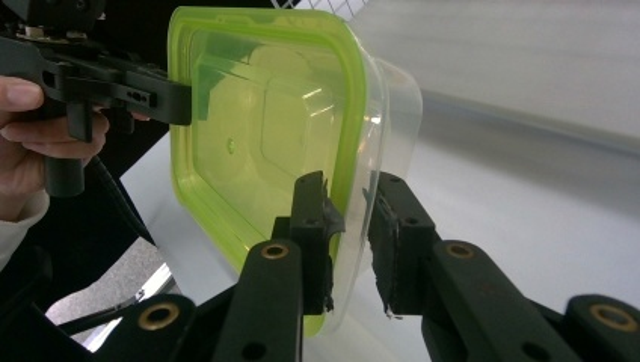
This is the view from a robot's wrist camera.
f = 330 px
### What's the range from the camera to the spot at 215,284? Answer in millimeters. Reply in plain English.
It's about 306 millimeters away.

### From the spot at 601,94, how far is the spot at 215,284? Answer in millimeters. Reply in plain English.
roughly 340 millimeters

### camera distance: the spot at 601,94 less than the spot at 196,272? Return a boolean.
true

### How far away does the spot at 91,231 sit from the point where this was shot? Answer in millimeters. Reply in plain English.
It's 1137 millimeters away.

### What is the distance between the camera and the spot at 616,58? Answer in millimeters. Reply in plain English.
Maybe 232 millimeters.

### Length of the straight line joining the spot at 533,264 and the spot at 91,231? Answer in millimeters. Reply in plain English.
Estimated: 1324 millimeters.

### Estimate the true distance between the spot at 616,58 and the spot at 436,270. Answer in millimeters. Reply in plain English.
Roughly 271 millimeters.

